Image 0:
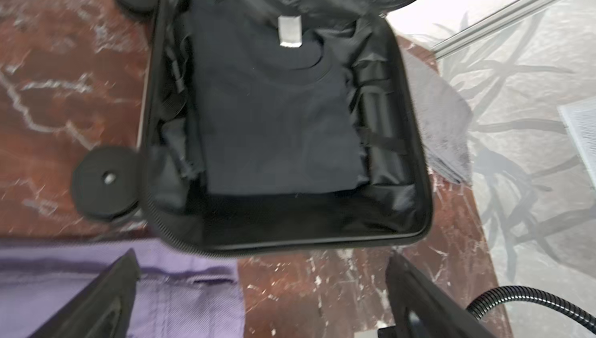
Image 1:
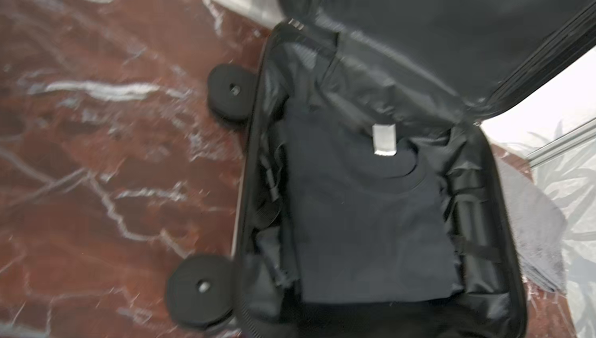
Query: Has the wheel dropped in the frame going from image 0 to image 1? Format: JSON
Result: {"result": "yes"}
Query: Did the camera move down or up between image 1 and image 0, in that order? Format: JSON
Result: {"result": "down"}
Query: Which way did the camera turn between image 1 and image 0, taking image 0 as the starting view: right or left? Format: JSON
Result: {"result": "left"}
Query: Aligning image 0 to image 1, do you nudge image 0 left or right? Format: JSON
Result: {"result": "right"}
